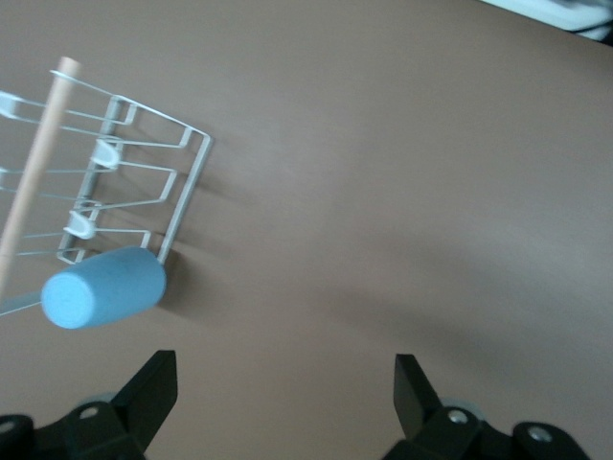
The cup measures 67mm across.
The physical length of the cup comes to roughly 122mm.
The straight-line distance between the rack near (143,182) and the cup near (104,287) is 178mm.
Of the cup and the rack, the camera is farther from the rack.
